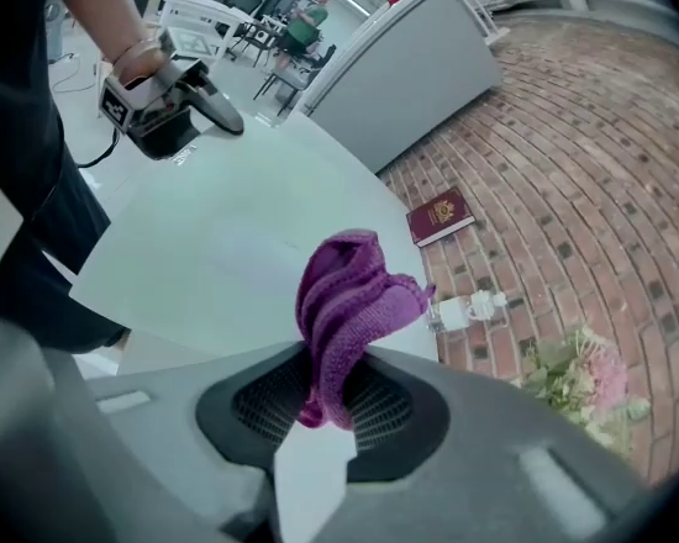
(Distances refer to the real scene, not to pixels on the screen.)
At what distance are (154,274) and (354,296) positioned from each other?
20.1cm

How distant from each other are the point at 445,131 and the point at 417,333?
998 mm

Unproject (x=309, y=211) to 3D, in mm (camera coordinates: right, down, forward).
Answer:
(-56, -110, 328)

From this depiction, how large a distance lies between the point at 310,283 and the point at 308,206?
0.866 ft

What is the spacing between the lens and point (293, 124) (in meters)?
0.412

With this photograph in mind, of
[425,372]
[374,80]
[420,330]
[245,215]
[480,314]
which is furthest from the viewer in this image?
[374,80]

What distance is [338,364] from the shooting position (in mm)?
82

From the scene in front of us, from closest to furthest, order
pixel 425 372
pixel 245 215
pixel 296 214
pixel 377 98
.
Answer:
pixel 425 372, pixel 245 215, pixel 296 214, pixel 377 98

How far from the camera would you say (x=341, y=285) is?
0.095 metres

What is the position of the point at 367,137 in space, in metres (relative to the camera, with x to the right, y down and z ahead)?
(0.153, -0.683, 0.812)

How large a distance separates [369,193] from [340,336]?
559 mm

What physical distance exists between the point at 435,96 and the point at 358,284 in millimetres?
1048

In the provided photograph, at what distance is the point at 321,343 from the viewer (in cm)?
8.9

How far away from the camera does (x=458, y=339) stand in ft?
1.527

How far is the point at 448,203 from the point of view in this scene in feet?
1.911

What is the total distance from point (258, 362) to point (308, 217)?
0.922 feet

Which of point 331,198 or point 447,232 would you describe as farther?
point 447,232

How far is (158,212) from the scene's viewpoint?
151 mm

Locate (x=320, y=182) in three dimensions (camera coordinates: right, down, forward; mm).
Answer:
(-42, -203, 391)

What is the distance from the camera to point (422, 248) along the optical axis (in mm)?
668

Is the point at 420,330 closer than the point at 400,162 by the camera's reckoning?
Yes

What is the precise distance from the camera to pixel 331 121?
74.2 centimetres

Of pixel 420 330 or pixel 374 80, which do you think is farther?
pixel 374 80
